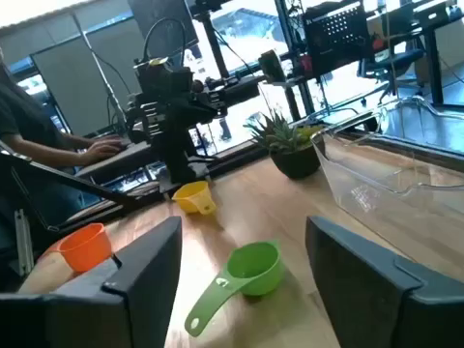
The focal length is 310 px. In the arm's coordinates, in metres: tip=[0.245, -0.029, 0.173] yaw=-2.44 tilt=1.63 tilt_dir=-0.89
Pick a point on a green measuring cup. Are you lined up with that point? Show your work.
Green measuring cup: at (257, 278)
Where the gripper would land if it went straight down: below the picture
Gap right in the picture ≈ -0.022 m
Gap up in the picture ≈ 0.185 m
Picture right, in the arm's axes = (cos(yaw), sin(yaw)) = (cos(-2.44), sin(-2.44)) = (-0.764, -0.645)
Picture up, in the arm's axes = (-sin(yaw), cos(yaw)) = (0.645, -0.764)
Move = gap right × picture right + gap up × picture up = -0.022 × (-0.764, -0.645) + 0.185 × (0.645, -0.764) = (0.136, -0.127) m
Target = tip + move = (0.245, -0.029) + (0.136, -0.127) = (0.381, -0.156) m
Distance to move = √(0.136² + (-0.127)²) = 0.186 m
Lined up (within 0.02 m)? 0.186 ≥ 0.02, so no
